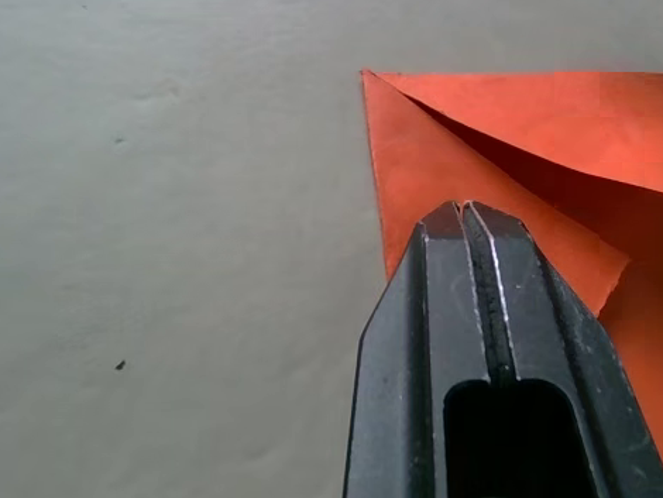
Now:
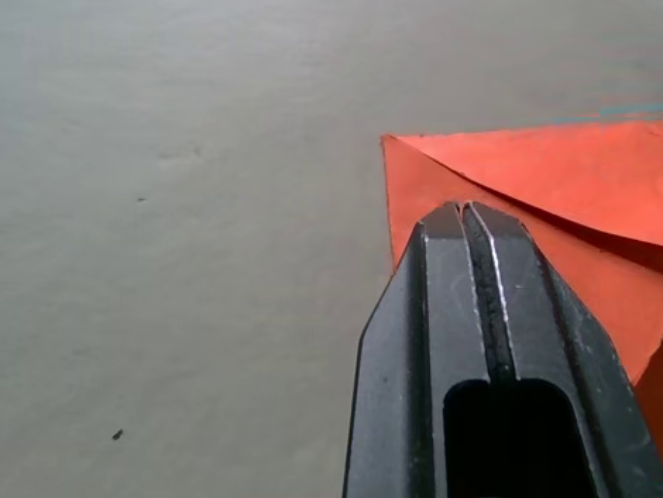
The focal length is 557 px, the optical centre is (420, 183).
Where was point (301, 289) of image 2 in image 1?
[288, 224]
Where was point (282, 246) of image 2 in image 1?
[267, 183]
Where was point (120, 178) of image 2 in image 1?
[96, 120]
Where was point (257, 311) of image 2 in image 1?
[246, 246]
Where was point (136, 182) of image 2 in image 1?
[113, 124]
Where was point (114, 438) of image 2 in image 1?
[117, 368]
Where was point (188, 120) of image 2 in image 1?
[161, 61]
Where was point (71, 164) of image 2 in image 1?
[43, 107]
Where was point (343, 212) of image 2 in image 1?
[325, 149]
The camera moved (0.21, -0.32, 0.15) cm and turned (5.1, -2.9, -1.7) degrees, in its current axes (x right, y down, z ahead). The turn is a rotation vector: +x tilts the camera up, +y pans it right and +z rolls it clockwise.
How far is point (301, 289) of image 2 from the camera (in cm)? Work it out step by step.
In image 1: (288, 224)
Lens distortion: small
Without the rotation = (288, 224) rotated by (-5.1, 2.9, 1.7) degrees = (314, 270)
Shift in y = 270 − 289 = -19 px
Pixels from centre = 270 − 183 = 87 px
Depth = (focal length × move down − pixels from centre × move ahead) ÷ shift = (557 × (-0.32) − 87 × 0.15) ÷ (-19) = (-178.24 − 13.05) ÷ (-19) = -191.29 ÷ (-19) = 10.1 cm
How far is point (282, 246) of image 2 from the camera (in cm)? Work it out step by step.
In image 1: (267, 183)
Lens distortion: small
Without the rotation = (267, 183) rotated by (-5.1, 2.9, 1.7) degrees = (296, 228)
Shift in y = 228 − 246 = -18 px
Pixels from centre = 228 − 183 = 45 px
Depth = (focal length × move down − pixels from centre × move ahead) ÷ shift = (557 × (-0.32) − 45 × 0.15) ÷ (-18) = (-178.24 − 6.75) ÷ (-18) = -184.99 ÷ (-18) = 10.3 cm
